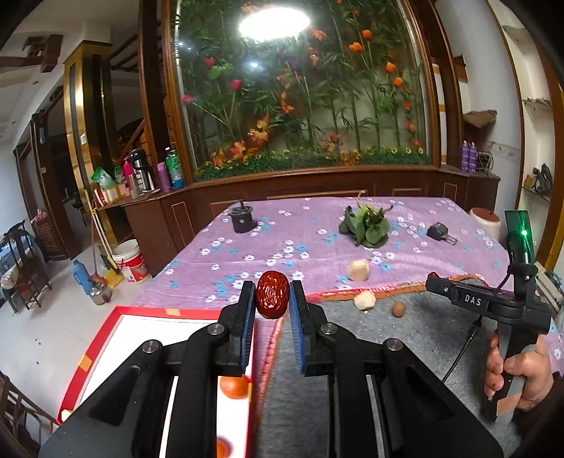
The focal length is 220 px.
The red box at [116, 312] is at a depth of 30.3 centimetres.
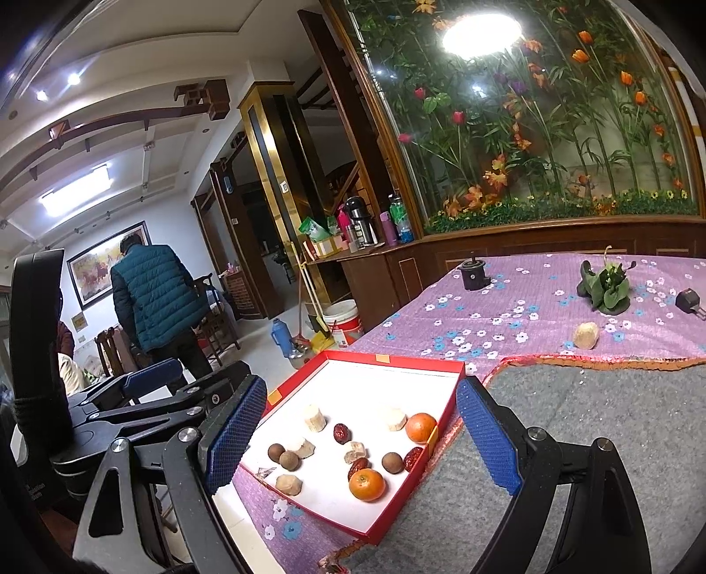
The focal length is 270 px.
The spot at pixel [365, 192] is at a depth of 210.1 centimetres.
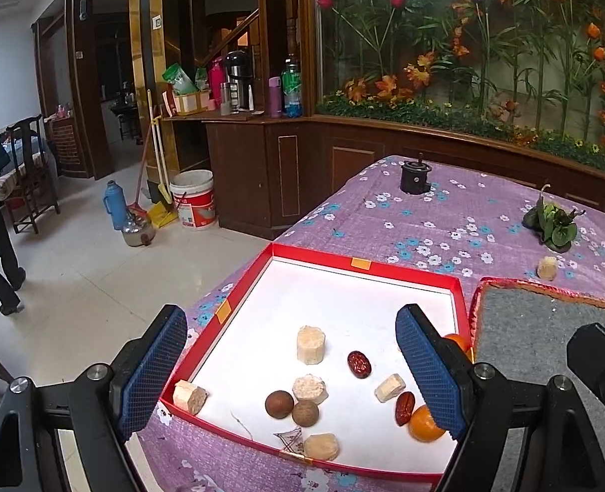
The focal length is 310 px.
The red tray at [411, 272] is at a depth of 38.5 centimetres.
